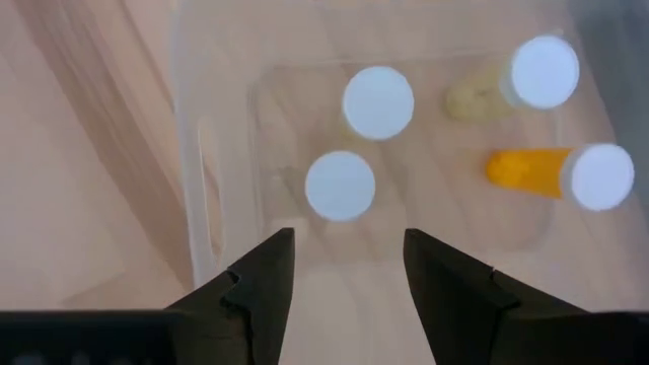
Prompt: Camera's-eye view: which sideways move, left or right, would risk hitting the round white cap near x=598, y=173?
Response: Right

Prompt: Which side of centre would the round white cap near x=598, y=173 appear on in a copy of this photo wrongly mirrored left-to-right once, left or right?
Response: Left

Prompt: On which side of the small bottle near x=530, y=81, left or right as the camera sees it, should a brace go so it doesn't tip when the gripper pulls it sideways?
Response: Left

